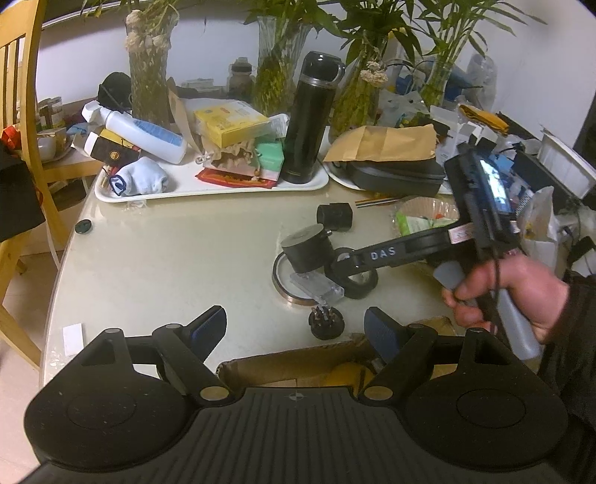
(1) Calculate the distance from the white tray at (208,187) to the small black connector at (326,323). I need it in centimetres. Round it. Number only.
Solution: 30
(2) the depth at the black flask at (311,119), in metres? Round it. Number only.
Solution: 0.42
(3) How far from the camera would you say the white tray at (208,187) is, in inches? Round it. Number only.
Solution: 18
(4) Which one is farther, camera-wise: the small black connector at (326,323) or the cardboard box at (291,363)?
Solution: small black connector
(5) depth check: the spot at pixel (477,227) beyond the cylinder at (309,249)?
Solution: no
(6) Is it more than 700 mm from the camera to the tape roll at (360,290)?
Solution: no
